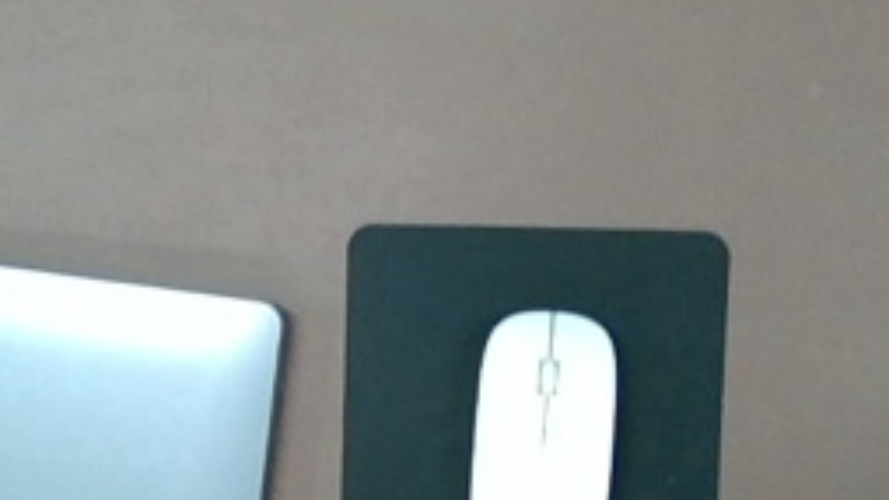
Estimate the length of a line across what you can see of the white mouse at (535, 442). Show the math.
Real span ≈ 5.8 cm
Opposite edges: (474, 438), (610, 447)
Span in the image = √((610 − 474)² + (447 − 438)²) = 136 px
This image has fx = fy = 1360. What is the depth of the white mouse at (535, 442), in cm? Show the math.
Distance from the camera = focal length × real span / span in the image = 1360 × 5.8 / 136 = 58.0 cm
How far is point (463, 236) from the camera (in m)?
0.592
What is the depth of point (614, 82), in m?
0.581
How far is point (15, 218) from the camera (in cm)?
61.4
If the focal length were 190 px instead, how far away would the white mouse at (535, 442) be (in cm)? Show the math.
Distance from the camera = focal length × real span / span in the image = 190 × 5.8 / 136 = 8.1 cm
